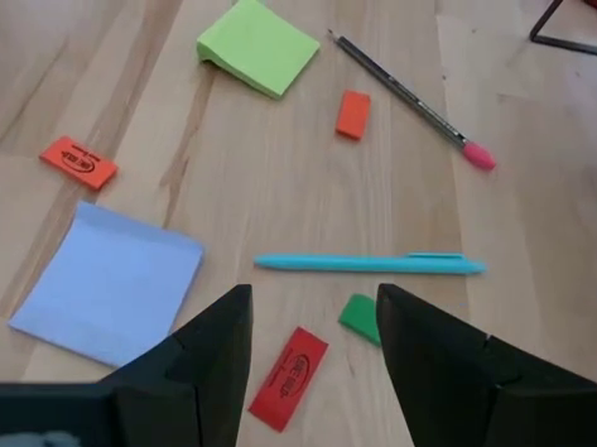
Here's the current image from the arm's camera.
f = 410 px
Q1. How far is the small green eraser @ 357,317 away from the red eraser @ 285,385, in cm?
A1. My estimate is 5.6 centimetres.

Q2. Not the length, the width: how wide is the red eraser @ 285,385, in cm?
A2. Just about 1.9 centimetres.

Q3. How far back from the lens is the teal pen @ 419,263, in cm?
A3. Somewhere near 25.1 centimetres.

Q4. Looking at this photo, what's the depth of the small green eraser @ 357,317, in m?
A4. That's 0.232 metres.

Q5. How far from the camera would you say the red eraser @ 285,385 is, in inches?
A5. Looks like 8.2 inches.

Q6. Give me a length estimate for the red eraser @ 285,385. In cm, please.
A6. 4.9 centimetres end to end.

